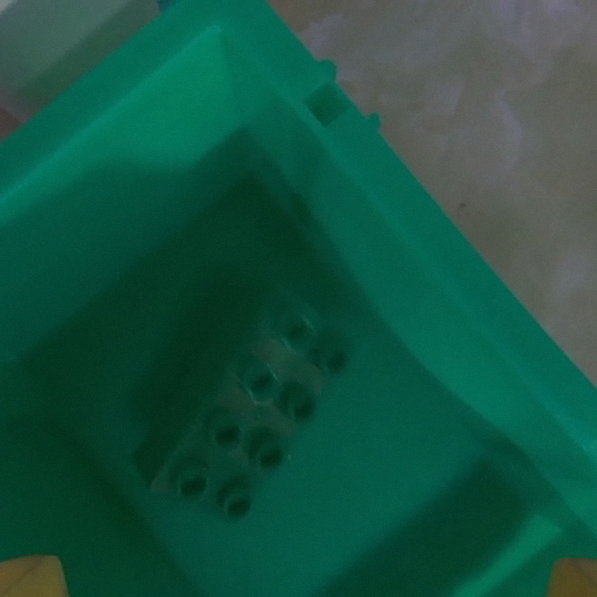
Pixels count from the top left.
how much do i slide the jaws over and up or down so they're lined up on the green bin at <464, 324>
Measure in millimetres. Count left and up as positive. [-32, 20]
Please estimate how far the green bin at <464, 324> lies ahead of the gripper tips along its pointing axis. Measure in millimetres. 41
